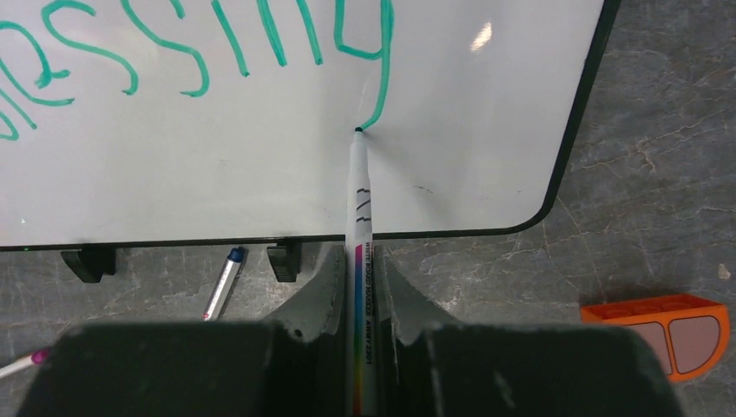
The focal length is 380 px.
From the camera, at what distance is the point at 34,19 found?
155mm

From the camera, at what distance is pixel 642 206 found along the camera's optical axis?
23.6 centimetres

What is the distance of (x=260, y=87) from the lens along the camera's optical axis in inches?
6.57

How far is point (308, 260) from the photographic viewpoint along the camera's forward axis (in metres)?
0.263

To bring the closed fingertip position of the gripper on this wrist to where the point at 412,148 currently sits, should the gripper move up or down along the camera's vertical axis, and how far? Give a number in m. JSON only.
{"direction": "up", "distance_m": 0.047}

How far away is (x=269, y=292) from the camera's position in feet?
0.890

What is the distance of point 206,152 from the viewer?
196mm

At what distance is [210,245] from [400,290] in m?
0.198

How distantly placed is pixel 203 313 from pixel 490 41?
0.259m

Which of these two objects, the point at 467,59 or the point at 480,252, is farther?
the point at 480,252

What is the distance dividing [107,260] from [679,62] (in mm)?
418

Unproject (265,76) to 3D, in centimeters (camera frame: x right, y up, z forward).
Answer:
(-4.4, 5.8, 16.3)

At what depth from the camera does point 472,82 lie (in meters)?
0.156

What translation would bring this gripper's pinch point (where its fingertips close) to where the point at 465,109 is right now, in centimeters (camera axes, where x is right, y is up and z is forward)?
(4.5, 6.2, 1.5)

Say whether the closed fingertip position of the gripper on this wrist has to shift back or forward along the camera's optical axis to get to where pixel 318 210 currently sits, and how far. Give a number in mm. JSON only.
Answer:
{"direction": "forward", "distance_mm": 70}

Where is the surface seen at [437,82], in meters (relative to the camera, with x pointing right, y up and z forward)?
(0.030, 0.054, 0.158)

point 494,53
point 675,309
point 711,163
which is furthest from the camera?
point 711,163

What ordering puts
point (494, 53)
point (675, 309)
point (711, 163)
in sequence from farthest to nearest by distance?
1. point (711, 163)
2. point (675, 309)
3. point (494, 53)

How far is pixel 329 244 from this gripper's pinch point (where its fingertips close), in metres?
0.116

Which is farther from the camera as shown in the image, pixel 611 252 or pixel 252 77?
pixel 611 252

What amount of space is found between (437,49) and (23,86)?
0.195 metres

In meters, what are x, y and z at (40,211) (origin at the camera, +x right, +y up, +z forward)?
(-0.215, -0.001, 0.245)

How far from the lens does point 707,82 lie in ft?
0.764

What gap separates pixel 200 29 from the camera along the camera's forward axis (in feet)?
0.496

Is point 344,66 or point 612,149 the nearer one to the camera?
point 344,66

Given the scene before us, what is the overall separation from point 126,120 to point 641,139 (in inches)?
11.85

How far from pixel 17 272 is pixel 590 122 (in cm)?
44.8
